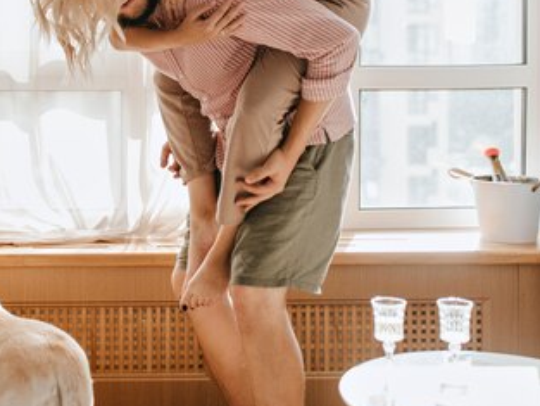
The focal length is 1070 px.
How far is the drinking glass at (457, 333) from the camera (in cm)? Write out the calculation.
Edges: (454, 296), (454, 362)
Actual size ≈ 12.1 cm
Size in pixels = 362 - 296 = 66 px
Distance = focal length * actual size / size in pixels = 1070 * 12.1 / 66 = 196.2 cm
